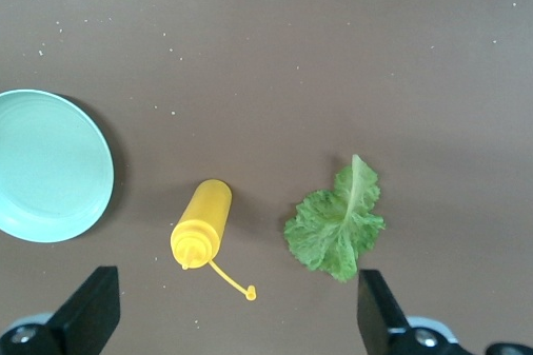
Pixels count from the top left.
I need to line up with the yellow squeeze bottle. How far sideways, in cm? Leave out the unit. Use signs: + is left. 5.4
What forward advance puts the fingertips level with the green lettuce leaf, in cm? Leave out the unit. 33.1
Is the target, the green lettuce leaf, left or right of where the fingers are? right
